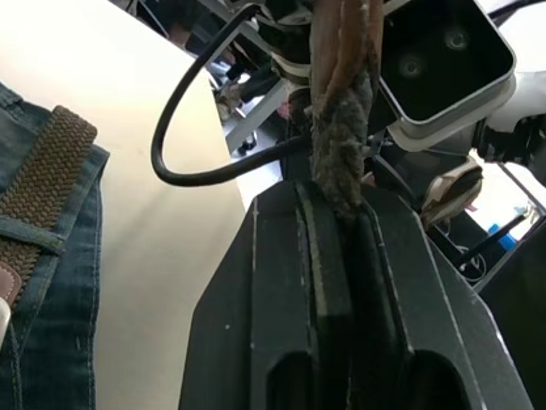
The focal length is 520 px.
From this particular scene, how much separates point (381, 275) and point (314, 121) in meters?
0.028

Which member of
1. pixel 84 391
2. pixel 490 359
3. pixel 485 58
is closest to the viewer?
pixel 490 359

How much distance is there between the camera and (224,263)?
0.071 m

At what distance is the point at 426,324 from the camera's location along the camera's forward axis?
2.37 inches

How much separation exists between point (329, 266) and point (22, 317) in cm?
21.7

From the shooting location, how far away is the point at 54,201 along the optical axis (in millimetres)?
311

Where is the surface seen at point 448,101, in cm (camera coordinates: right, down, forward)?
(5.7, -3.4, 16.5)

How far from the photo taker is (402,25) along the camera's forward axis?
16.8cm

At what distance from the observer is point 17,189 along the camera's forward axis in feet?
0.972

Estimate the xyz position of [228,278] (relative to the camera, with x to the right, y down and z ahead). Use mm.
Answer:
(-6, 10, 68)

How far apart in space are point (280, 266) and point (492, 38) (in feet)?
0.442

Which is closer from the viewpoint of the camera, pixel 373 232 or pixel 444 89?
pixel 373 232

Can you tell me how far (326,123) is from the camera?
76 mm

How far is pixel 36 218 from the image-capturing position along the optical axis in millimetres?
292

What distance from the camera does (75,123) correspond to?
0.364m

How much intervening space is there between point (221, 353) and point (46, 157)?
304 millimetres

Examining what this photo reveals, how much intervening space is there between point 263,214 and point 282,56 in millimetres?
150

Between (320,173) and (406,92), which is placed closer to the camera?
(320,173)

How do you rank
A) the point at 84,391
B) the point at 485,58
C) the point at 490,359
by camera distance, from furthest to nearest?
the point at 84,391
the point at 485,58
the point at 490,359

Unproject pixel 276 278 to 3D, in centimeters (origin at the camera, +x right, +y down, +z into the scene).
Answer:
(0.0, 0.9, 6.3)

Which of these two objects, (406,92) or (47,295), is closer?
(406,92)

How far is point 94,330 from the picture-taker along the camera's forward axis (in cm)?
28.4
